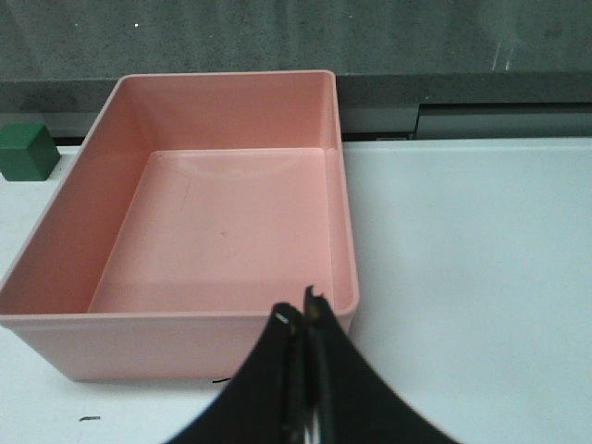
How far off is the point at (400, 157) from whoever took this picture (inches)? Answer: 22.0 inches
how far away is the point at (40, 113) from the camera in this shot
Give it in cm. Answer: 56.5 centimetres
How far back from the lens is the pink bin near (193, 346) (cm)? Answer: 31.9 centimetres
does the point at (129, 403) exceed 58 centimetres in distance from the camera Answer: Nope
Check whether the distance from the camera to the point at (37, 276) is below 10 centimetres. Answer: Nope
